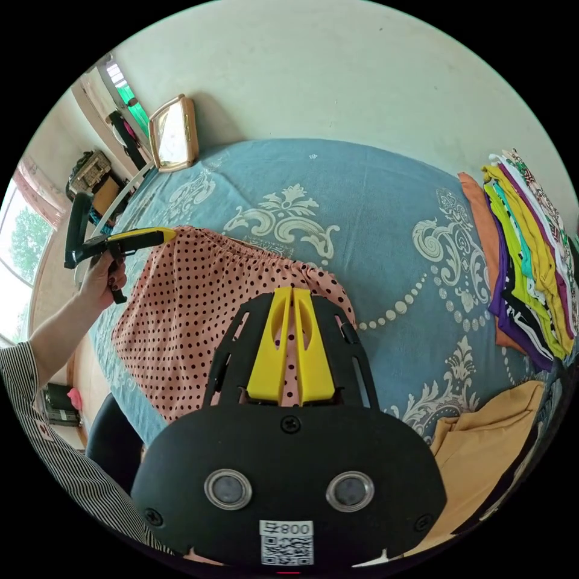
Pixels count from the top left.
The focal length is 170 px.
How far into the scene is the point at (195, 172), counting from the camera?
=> Somewhere near 56.3 cm.
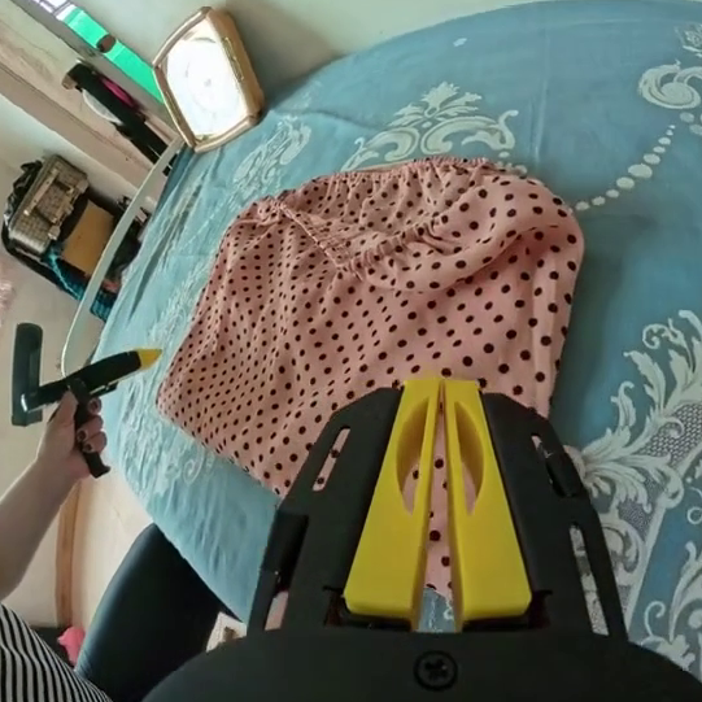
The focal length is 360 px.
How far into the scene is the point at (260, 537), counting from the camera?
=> Somewhere near 35.9 cm.
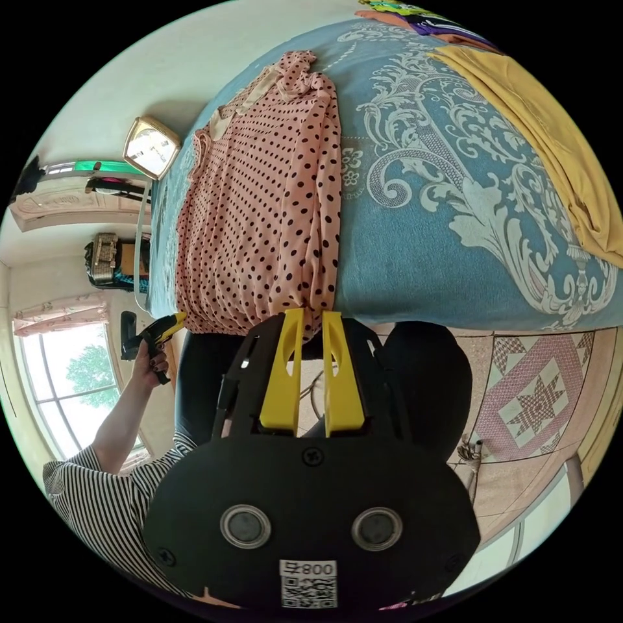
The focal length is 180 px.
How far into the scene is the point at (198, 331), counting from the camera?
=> Somewhere near 44.4 cm.
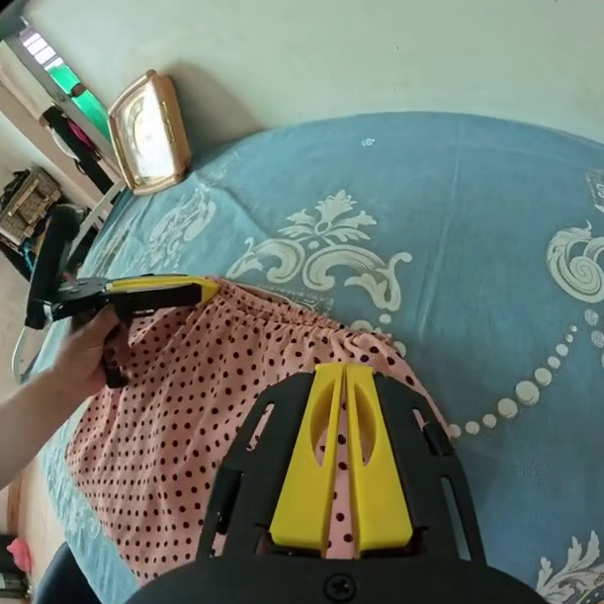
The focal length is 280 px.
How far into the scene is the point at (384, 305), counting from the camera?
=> Somewhere near 29.0 cm.
